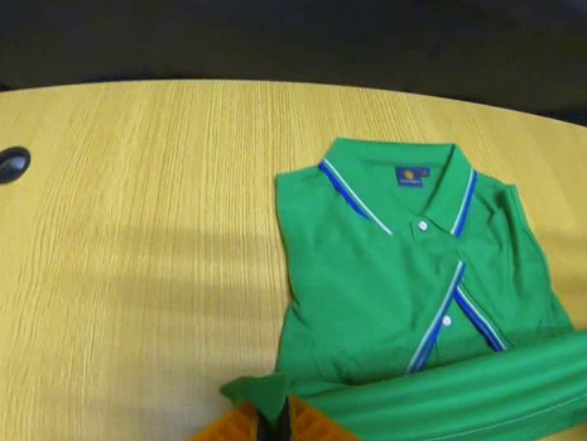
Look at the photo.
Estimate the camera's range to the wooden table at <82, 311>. 11.0 in
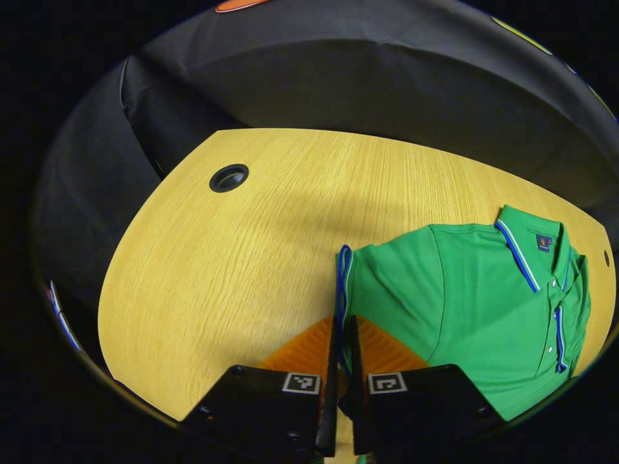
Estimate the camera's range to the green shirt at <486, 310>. 4.5 in
